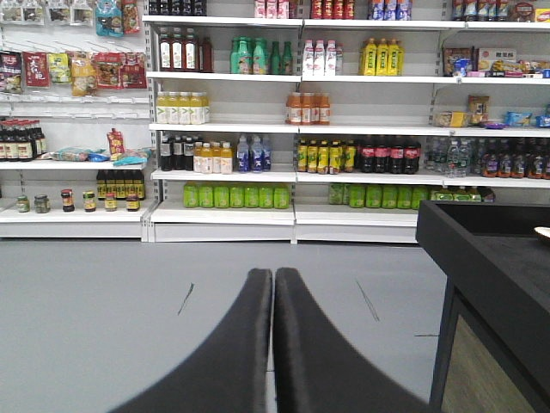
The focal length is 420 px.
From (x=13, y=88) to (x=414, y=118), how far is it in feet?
8.299

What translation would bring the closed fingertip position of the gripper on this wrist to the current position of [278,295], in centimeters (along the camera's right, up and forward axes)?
(0.1, 0.6, -2.0)

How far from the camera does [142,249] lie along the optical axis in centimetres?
248.7

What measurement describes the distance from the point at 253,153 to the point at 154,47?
35.65 inches

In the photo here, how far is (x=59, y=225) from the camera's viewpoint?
2.542 metres

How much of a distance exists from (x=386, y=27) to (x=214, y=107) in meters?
1.140

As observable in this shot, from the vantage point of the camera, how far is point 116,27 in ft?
8.512

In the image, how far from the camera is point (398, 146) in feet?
8.691

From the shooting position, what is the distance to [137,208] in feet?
8.766

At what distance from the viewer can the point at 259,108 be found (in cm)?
275.9

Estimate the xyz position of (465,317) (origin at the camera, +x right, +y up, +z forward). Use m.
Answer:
(0.406, -0.264, 0.906)

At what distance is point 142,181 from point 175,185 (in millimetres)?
224

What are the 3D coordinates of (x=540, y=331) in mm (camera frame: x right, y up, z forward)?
(350, -181, 561)

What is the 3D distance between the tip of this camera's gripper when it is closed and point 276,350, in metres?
0.018

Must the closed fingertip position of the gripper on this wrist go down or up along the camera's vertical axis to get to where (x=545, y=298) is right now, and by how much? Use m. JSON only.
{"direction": "down", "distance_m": 0.111}

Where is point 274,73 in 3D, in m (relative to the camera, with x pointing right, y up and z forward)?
(0.011, 0.724, 2.590)

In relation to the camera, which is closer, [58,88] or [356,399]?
[356,399]

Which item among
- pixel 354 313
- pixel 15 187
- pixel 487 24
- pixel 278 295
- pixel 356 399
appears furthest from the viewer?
pixel 15 187

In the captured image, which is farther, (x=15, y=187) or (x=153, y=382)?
(x=15, y=187)

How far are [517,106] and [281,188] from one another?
161.3cm

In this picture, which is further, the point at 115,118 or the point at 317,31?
the point at 115,118

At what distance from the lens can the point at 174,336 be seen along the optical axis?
168.1 cm

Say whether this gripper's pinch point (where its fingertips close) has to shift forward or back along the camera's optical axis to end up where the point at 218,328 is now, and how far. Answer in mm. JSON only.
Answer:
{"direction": "back", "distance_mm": 37}

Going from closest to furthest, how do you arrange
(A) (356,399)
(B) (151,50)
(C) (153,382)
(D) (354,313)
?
(A) (356,399) < (C) (153,382) < (D) (354,313) < (B) (151,50)

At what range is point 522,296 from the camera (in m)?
0.599

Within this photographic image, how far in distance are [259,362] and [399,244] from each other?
2702mm

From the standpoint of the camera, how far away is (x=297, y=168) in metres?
2.696
